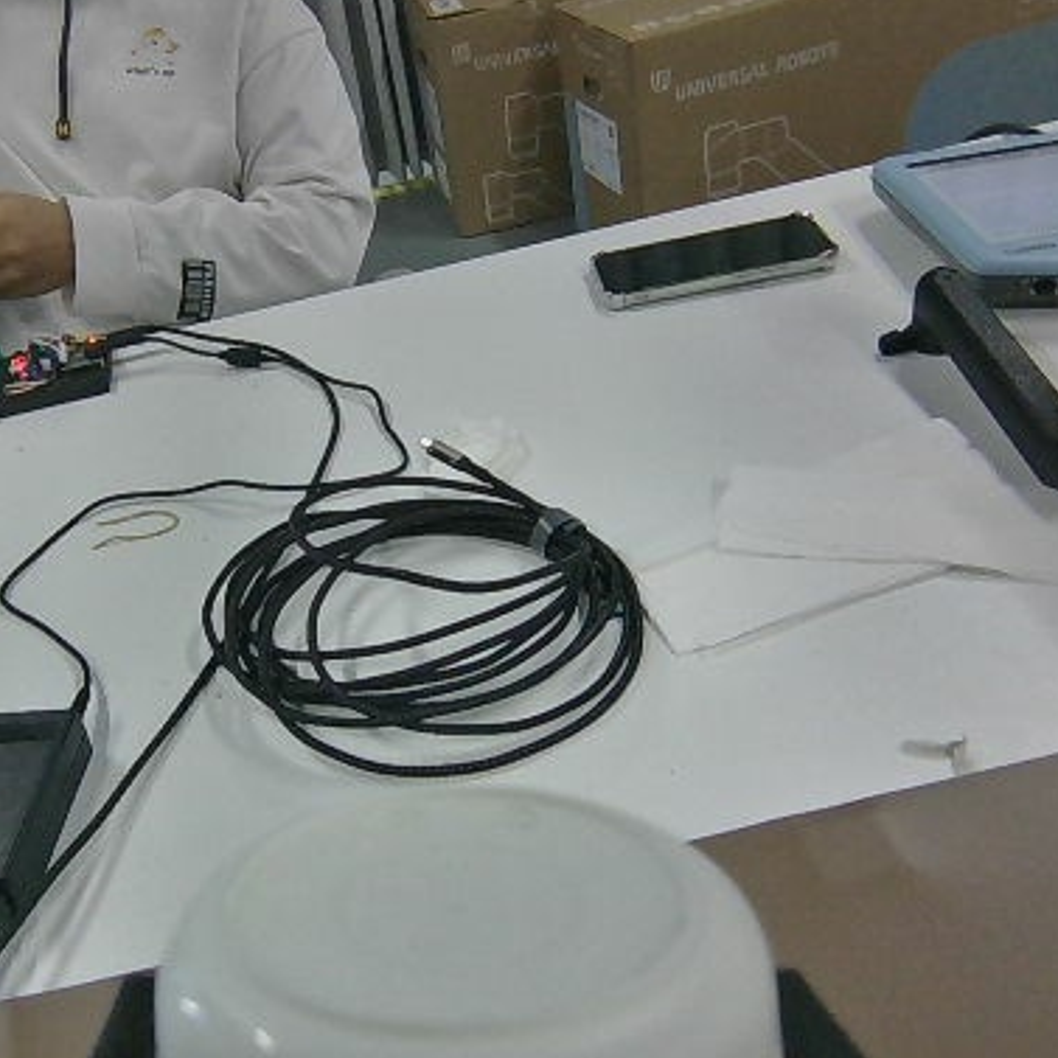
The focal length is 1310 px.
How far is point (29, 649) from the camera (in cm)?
73.3
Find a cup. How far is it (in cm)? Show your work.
Location: (458, 1011)
Endpoints: (158, 1011), (775, 1011)
Size in pixels = 775 - 158 = 617 px
Actual size ≈ 5.9 cm
Depth = focal length × actual size / size in pixels = 1310 × 5.9 / 617 = 12.5 cm
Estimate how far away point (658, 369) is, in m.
0.85
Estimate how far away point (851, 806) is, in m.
0.44
